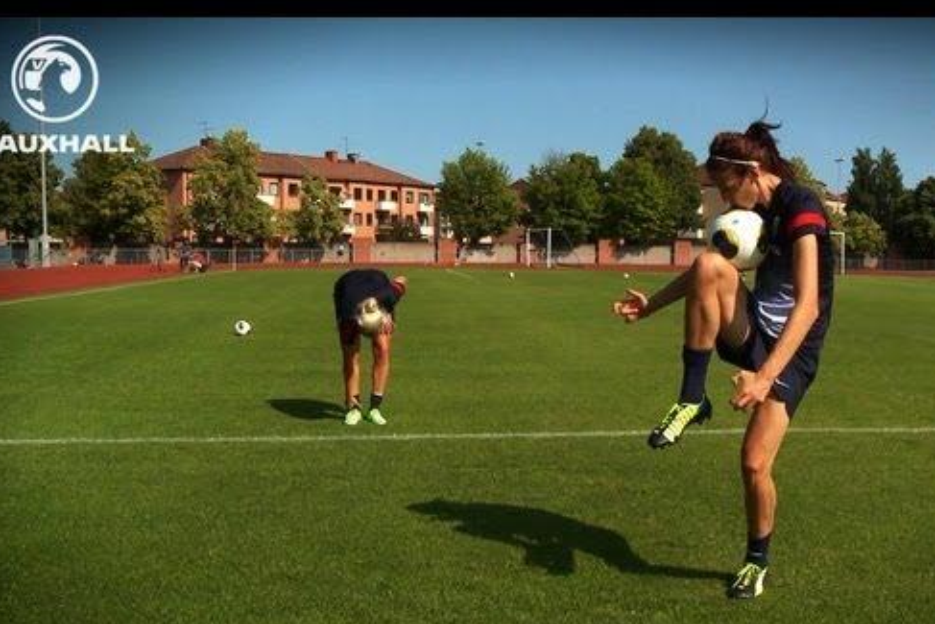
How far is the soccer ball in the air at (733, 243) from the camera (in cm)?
405.9
